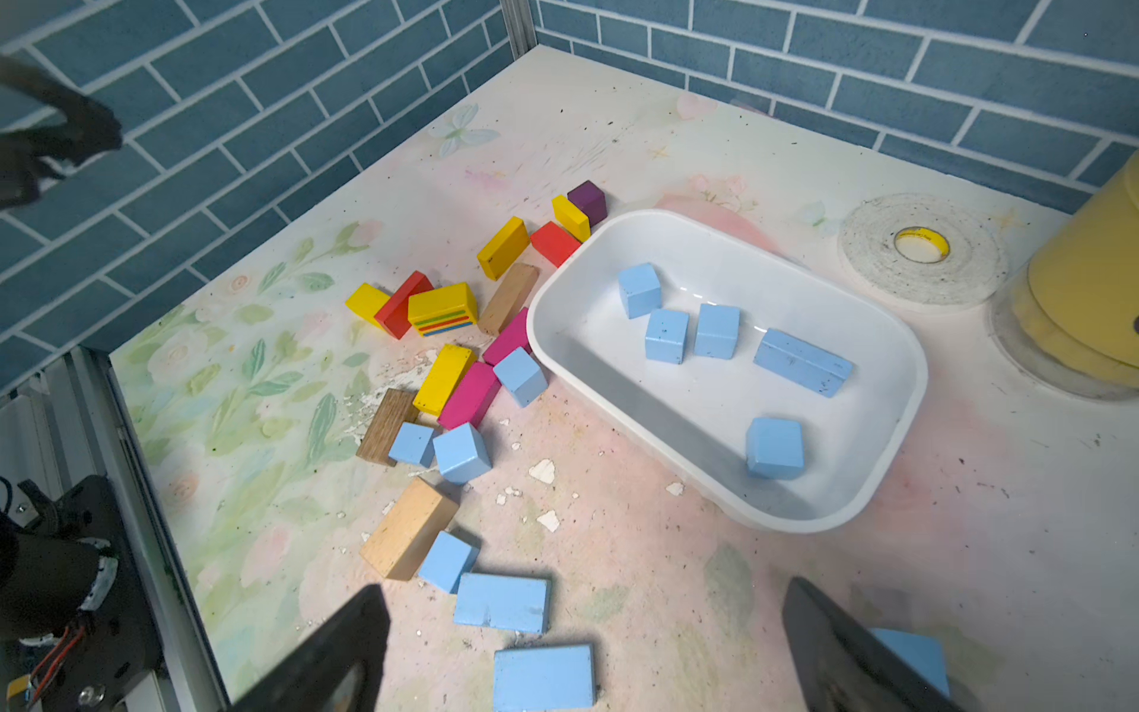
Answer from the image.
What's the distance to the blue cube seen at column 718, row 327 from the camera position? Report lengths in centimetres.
31.4 cm.

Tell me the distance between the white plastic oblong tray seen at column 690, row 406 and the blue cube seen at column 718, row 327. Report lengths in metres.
0.062 m.

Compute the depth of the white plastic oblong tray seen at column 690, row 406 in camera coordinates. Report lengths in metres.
0.318 m.

